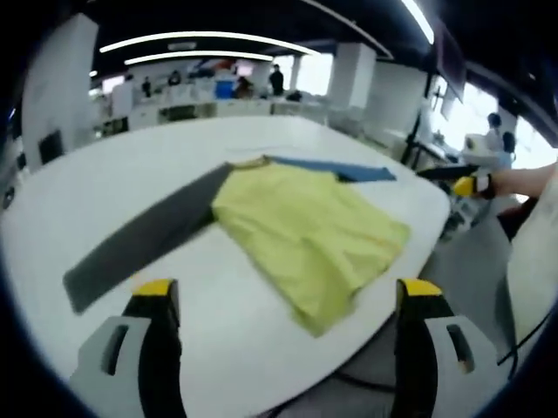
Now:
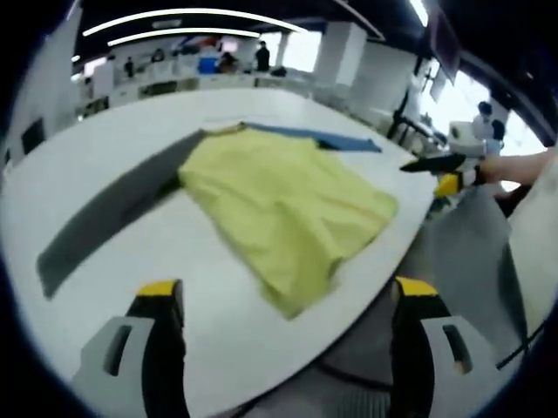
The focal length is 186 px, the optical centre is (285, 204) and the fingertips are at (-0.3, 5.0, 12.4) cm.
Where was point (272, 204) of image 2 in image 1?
[300, 239]
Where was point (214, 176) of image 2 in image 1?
[246, 212]
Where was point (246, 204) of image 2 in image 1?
[277, 239]
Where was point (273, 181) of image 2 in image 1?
[299, 217]
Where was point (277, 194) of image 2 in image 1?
[304, 231]
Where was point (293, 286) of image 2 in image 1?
[320, 309]
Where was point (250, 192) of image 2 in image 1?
[279, 228]
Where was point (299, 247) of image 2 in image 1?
[324, 277]
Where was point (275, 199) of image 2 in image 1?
[303, 236]
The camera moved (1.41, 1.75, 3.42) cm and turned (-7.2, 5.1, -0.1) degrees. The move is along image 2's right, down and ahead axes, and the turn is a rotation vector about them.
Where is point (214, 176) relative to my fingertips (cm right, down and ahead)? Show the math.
Match in image 1: (246, 212)
Lens distortion: too large to triangulate
Estimated depth ≈ 25.4 cm
Right of the camera ≈ -10.3 cm
Down from the camera ≈ -4.0 cm
Offset = (right, down, depth) - fingertips = (-10.3, -4.0, 25.4) - (-0.3, 5.0, 12.4) = (-10.0, -9.0, 13.0) cm
Between the fingers? no
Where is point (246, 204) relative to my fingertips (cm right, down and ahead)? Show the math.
Match in image 1: (277, 239)
Lens distortion: too large to triangulate
Estimated depth ≈ 24.4 cm
Right of the camera ≈ -5.3 cm
Down from the camera ≈ 0.0 cm
Offset = (right, down, depth) - fingertips = (-5.3, 0.0, 24.4) - (-0.3, 5.0, 12.4) = (-5.0, -5.0, 12.0) cm
Between the fingers? no
